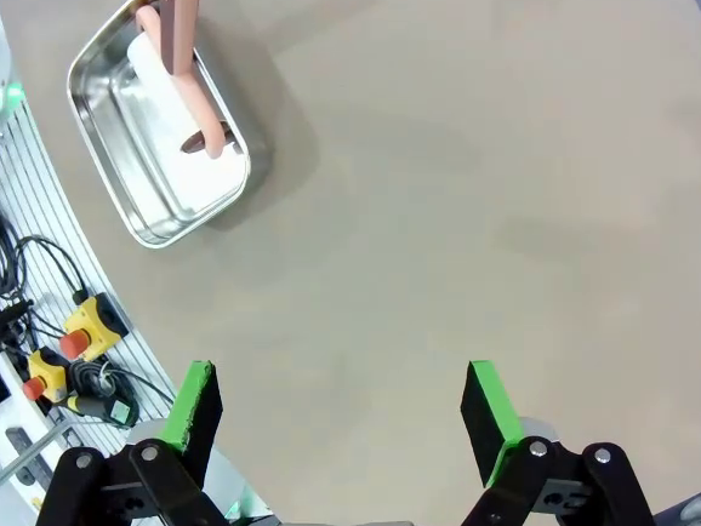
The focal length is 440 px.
<question>What's nearer the camera in this picture, the spot at (603,175) or the handle at pixel (180,23)?
[1] the spot at (603,175)
[2] the handle at pixel (180,23)</question>
<answer>[2]</answer>
<question>What's nearer the camera in this picture, the spot at (246,165) or the spot at (108,104)?
[1] the spot at (108,104)
[2] the spot at (246,165)</question>
<answer>[2]</answer>
<question>What's nearer the camera in this picture, the spot at (318,280) or the spot at (625,519)?
[1] the spot at (318,280)
[2] the spot at (625,519)</question>
<answer>[2]</answer>
<question>For this image, determine the depth of the spot at (164,235).
[1] 18.3 centimeters
[2] 32.9 centimeters</question>
<answer>[2]</answer>
<question>Please report the distance between the lens and the spot at (210,11).
[1] 31.0 centimeters
[2] 67.3 centimeters
[3] 45.7 centimeters</question>
<answer>[1]</answer>
<question>How far apart are the handle at pixel (180,23) and the spot at (318,280) in real space, point to point?
[1] 15.2 centimeters
[2] 22.2 centimeters</question>
<answer>[2]</answer>
<question>need distance the spot at (246,165) to the spot at (210,11)
[1] 57.4 centimeters
[2] 111.2 centimeters
[3] 29.7 centimeters
[4] 15.3 centimeters</question>
<answer>[4]</answer>
